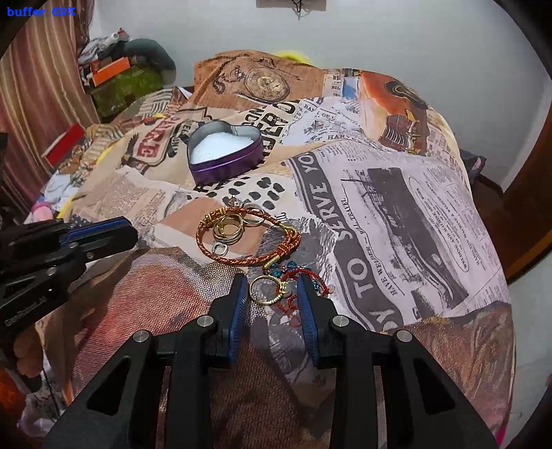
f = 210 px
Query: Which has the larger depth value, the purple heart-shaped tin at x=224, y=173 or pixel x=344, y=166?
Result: the purple heart-shaped tin at x=224, y=173
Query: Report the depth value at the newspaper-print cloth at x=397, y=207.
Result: roughly 7.6 inches
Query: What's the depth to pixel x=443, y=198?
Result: roughly 8.0 inches
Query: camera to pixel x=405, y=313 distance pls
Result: roughly 4.2 inches
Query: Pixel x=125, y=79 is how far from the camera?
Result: roughly 36.8 inches
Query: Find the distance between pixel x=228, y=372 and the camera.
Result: roughly 3.2 inches
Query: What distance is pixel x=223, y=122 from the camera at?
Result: roughly 10.7 inches
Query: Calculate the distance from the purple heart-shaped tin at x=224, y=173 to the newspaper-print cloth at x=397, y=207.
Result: roughly 7.8 inches
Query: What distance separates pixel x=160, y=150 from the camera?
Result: roughly 11.7 inches
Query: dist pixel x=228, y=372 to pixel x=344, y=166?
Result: roughly 8.1 inches
